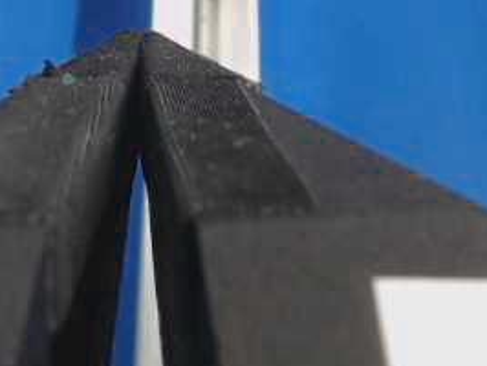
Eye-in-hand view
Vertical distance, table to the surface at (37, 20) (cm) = 0.0
